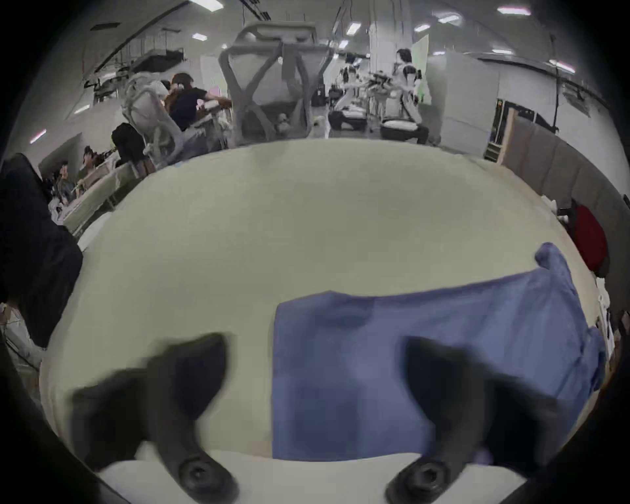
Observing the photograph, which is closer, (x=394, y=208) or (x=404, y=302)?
(x=404, y=302)

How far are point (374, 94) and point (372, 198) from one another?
350.8 cm

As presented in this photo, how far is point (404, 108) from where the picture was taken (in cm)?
201.1

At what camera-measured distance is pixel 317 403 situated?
0.118 m

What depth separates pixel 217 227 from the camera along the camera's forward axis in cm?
28.5

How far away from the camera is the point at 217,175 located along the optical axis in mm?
458

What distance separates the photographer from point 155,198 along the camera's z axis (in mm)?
422

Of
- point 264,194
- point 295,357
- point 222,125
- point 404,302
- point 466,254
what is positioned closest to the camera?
point 295,357

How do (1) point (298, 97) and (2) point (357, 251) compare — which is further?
(1) point (298, 97)

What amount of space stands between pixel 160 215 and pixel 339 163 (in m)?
0.467

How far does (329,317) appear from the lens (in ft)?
0.549

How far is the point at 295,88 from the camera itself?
24.77 inches

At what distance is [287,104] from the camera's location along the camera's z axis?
0.698m

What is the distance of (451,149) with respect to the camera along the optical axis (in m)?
2.123

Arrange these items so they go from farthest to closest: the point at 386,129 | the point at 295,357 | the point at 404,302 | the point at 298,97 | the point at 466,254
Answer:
the point at 386,129
the point at 298,97
the point at 466,254
the point at 404,302
the point at 295,357

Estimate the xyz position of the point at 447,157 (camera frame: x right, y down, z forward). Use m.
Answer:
(0.508, -0.365, 0.543)

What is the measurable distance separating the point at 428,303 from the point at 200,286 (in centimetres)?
26.4

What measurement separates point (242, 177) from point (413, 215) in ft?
1.297

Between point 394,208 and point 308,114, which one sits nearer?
point 394,208

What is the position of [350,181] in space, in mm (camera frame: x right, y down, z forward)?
(74, -150, 372)

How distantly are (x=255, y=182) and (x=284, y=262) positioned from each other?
0.862ft

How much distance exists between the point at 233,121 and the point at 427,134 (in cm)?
257.8

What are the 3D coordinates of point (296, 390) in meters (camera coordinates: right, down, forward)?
(-0.016, 0.113, 0.126)
